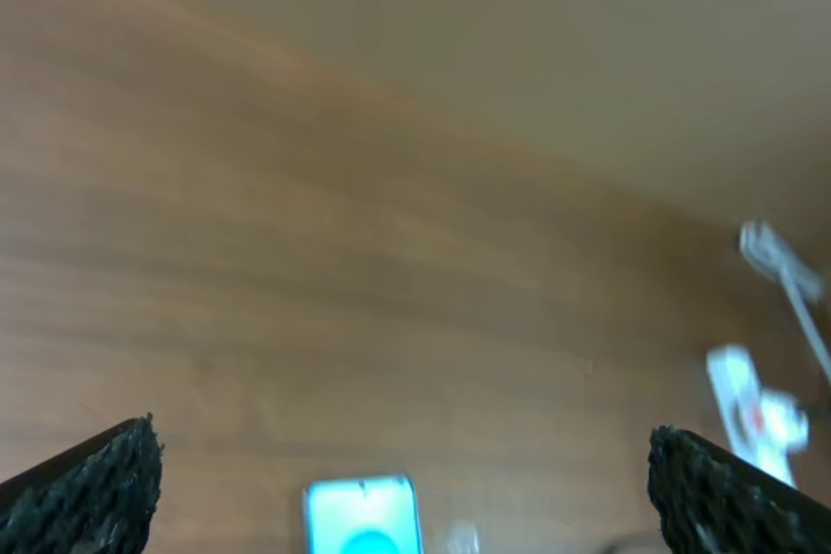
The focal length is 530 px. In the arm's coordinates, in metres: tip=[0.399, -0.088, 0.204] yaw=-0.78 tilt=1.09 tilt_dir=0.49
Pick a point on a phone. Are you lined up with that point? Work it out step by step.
Phone: at (362, 509)
Where the gripper would land if lowered vertically: (189, 535)
Gap right in the image ≈ 0.090 m
Gap up in the image ≈ 0.017 m
Image right, in the arm's axes = (cos(yaw), sin(yaw)) = (cos(-0.78), sin(-0.78)) = (0.711, -0.703)
Image up, in the arm's axes = (-sin(yaw), cos(yaw)) = (0.703, 0.711)
Move = gap right × image right + gap up × image up = 0.090 × (0.711, -0.703) + 0.017 × (0.703, 0.711) = (0.076, -0.051) m
Target = tip + move = (0.399, -0.088) + (0.076, -0.051) = (0.475, -0.139) m
Distance to move = √(0.076² + (-0.051)²) = 0.092 m
Lined up (within 0.02 m)? 0.092 ≥ 0.02, so no
